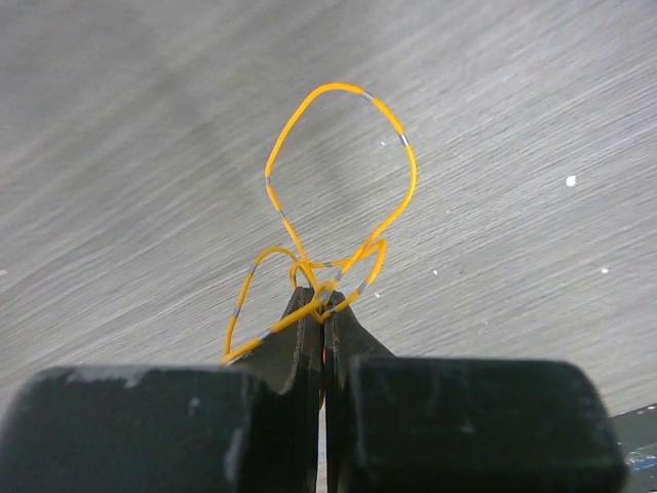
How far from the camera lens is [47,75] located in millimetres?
172

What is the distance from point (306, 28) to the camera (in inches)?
6.49

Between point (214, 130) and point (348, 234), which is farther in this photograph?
point (348, 234)

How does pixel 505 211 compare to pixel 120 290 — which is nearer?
pixel 505 211

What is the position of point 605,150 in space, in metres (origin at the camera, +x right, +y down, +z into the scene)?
(0.131, -0.047, 0.190)

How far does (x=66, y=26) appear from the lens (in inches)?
6.42

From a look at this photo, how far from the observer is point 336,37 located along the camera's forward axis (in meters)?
0.166

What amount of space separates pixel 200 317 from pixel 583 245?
216mm

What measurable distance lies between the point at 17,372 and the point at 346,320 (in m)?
0.256

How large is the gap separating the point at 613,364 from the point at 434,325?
0.124 metres

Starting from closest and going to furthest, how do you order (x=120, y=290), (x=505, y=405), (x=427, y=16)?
(x=505, y=405)
(x=427, y=16)
(x=120, y=290)

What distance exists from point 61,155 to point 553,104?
0.229m

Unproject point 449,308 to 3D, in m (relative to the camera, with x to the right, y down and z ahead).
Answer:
(0.069, 0.035, 0.233)

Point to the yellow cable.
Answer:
[339,89]

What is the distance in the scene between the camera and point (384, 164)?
0.192 meters

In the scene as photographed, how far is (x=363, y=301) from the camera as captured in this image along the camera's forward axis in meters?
0.230

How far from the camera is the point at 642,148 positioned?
190 millimetres

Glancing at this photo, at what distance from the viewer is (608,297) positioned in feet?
0.756
